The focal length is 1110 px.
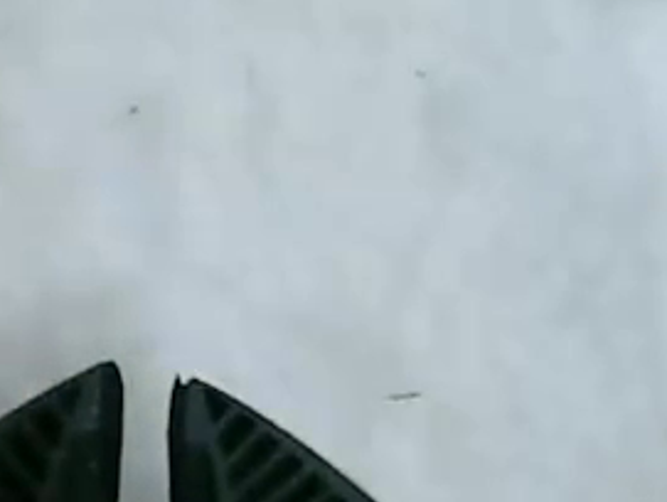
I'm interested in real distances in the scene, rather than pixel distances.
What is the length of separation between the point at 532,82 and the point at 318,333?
0.160 feet

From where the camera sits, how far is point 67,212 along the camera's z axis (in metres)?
0.162

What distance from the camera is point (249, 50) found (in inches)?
6.54

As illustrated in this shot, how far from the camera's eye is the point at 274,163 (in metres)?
0.165

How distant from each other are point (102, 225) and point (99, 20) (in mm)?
31

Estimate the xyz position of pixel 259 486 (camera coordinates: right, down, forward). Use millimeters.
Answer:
(-8, 25, 116)

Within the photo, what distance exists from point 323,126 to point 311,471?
64mm

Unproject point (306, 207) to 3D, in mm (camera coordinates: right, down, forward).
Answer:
(-4, -6, 164)

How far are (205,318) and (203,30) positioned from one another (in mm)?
43

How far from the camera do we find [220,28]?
0.544 ft

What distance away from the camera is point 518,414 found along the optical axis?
163mm

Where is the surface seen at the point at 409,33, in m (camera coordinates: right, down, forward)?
(0.011, -0.032, 0.168)

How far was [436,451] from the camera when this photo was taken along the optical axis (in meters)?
0.162

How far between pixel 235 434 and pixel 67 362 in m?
0.045

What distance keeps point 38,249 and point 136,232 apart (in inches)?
0.60

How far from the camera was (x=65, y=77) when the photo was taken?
0.163 m

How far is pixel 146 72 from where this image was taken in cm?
16.4

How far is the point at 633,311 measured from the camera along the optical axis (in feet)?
0.544
